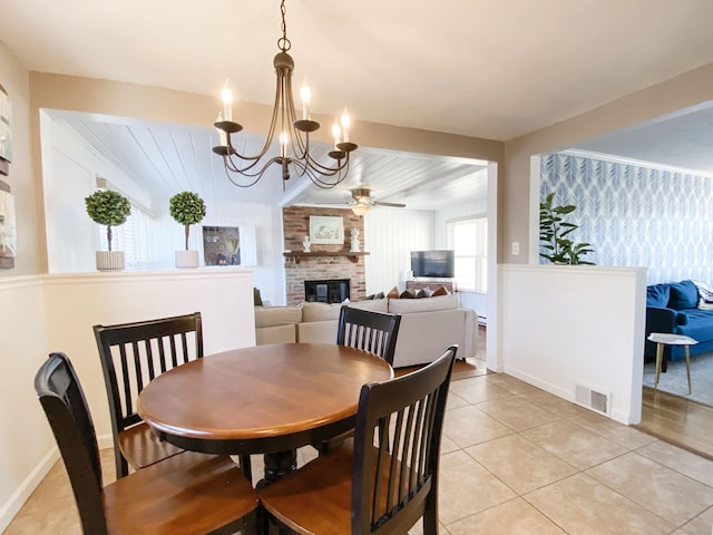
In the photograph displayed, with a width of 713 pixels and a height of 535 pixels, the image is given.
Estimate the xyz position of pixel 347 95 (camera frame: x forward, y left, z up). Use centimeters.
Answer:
(228, 6, 118)

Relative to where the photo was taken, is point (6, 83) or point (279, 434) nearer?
point (279, 434)

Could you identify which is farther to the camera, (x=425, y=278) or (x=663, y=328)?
(x=425, y=278)

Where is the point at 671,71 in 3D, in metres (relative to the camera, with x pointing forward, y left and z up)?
(2.02, -1.91, 1.19)

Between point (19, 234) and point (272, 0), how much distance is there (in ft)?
5.86

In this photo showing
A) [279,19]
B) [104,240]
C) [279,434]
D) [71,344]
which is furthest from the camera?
[104,240]

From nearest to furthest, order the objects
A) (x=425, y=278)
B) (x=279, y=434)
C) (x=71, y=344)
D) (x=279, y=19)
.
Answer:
(x=279, y=434) → (x=279, y=19) → (x=71, y=344) → (x=425, y=278)

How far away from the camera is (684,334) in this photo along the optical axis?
3486mm

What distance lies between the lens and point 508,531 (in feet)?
4.81

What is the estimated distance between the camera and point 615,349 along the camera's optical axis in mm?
2449

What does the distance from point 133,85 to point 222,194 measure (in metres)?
3.55

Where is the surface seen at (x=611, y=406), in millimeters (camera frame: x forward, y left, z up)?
(2463, -1884, -1026)

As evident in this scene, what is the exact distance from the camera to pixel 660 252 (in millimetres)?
4566

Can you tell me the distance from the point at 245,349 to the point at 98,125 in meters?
2.36

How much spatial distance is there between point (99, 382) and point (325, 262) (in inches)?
191

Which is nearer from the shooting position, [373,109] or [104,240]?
[373,109]

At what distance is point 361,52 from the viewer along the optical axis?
1.79m

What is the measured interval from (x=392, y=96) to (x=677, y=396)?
334 cm

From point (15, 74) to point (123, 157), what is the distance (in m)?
1.76

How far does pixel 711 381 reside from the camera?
3031 millimetres

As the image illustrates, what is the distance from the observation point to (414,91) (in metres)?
2.24

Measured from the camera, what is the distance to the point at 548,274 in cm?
294

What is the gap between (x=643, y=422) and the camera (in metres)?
2.37
